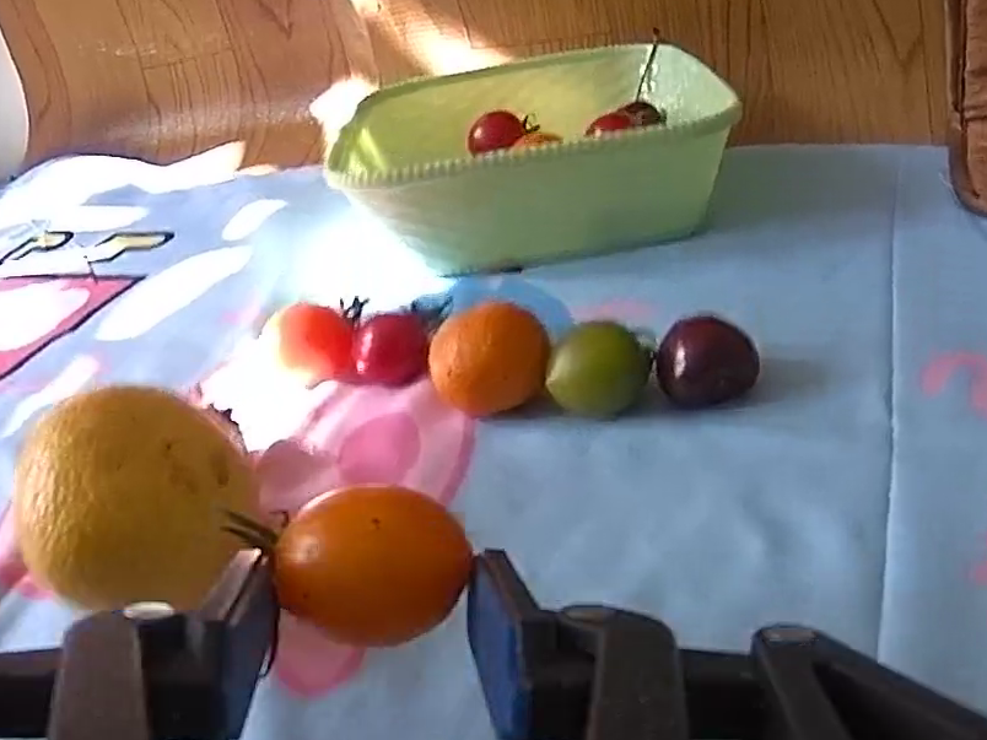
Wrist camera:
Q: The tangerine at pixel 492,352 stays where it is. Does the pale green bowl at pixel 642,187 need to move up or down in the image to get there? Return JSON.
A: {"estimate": "down"}
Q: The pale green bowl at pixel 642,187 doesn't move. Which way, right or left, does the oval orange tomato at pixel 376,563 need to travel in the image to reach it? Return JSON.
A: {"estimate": "right"}
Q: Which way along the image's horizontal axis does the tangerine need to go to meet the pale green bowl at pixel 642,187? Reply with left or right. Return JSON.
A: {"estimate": "right"}
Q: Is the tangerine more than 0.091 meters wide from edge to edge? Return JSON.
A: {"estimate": false}
